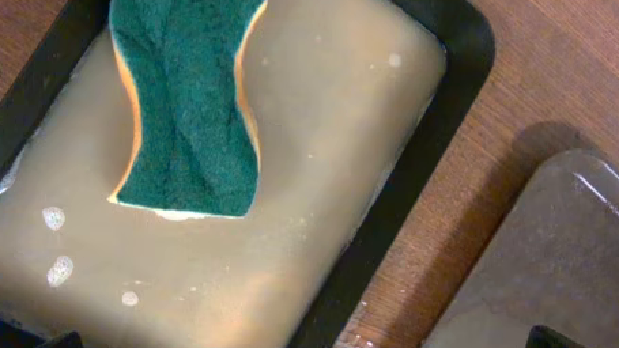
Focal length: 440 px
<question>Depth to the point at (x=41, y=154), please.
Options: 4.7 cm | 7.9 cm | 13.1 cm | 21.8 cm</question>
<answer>21.8 cm</answer>
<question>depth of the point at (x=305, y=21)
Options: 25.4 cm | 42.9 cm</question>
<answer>25.4 cm</answer>
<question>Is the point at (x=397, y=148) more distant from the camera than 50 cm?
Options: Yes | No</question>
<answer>No</answer>
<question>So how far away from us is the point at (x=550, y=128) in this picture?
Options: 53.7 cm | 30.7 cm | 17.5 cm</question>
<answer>30.7 cm</answer>
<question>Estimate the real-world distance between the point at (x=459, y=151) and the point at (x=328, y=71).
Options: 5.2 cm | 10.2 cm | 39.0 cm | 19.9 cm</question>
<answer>10.2 cm</answer>
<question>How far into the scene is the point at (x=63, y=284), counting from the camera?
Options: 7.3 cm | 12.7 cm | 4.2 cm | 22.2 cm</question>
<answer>22.2 cm</answer>
